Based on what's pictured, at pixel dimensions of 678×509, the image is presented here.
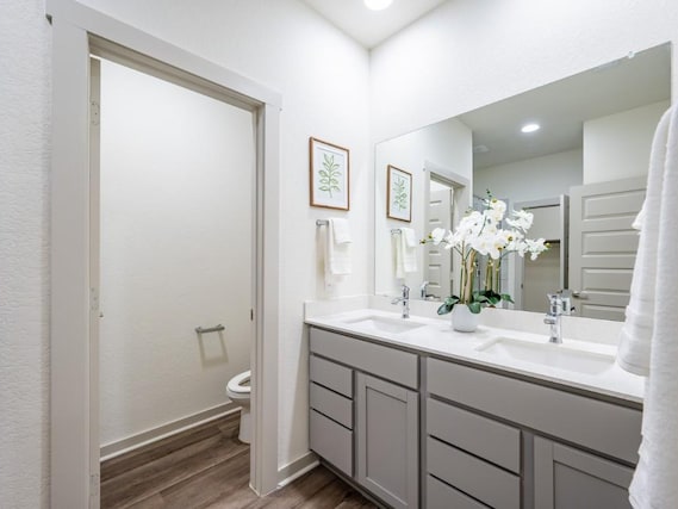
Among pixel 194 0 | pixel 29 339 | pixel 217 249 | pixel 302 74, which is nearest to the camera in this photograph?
pixel 29 339

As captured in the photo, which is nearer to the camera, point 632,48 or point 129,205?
point 632,48

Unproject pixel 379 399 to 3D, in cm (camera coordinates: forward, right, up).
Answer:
(147, 19, -67)

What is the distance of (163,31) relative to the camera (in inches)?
53.2

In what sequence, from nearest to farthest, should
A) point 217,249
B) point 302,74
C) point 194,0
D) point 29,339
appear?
1. point 29,339
2. point 194,0
3. point 302,74
4. point 217,249

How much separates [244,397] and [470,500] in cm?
141

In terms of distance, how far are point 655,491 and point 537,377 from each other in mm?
595

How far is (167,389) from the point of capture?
2218 mm

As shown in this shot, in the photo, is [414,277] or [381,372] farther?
[414,277]

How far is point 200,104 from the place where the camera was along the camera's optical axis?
95.1 inches

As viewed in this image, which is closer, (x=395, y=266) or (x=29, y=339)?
(x=29, y=339)

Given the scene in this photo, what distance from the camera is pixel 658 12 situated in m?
1.20

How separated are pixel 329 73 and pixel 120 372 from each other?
2.30 m

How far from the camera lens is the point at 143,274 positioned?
84.2 inches

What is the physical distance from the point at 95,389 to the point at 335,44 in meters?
2.24

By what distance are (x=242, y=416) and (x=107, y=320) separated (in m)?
1.05

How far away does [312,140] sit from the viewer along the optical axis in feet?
6.24

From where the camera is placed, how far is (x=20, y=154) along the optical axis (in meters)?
1.07

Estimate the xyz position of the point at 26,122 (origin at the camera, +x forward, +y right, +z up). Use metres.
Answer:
(1.08, -1.04, 0.44)

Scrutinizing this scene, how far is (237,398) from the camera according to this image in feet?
6.76

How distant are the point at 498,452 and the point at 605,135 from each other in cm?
135

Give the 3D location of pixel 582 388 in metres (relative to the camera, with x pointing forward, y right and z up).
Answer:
(0.92, 0.71, -0.39)

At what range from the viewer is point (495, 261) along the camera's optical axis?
1.65 metres
